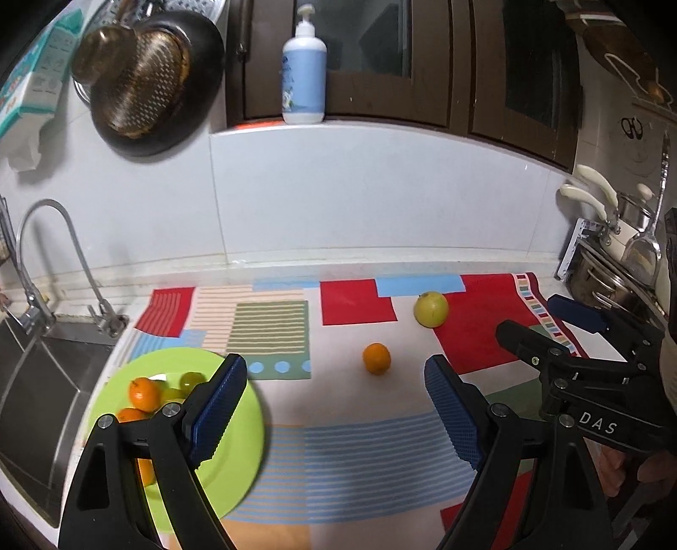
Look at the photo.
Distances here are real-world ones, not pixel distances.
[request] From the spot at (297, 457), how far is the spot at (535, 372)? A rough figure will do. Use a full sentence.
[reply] The distance of the spot at (297, 457) from the spot at (535, 372) is about 0.32 m.
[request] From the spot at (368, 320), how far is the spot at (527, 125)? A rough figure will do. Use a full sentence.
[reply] The distance of the spot at (368, 320) from the spot at (527, 125) is about 0.51 m.
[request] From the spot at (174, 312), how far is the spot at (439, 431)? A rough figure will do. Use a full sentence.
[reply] The distance of the spot at (174, 312) from the spot at (439, 431) is about 0.40 m.
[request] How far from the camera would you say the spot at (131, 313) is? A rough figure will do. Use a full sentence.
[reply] Along the camera's viewing axis, the spot at (131, 313) is 0.35 m out.
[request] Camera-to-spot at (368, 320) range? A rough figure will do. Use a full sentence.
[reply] The z-distance from the camera to the spot at (368, 320) is 0.36 m.
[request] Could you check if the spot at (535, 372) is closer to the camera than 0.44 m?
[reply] Yes.
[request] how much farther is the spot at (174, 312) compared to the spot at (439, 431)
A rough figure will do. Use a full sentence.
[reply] The depth gap between the spot at (439, 431) and the farther spot at (174, 312) is 0.13 m.
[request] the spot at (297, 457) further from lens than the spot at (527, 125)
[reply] No.
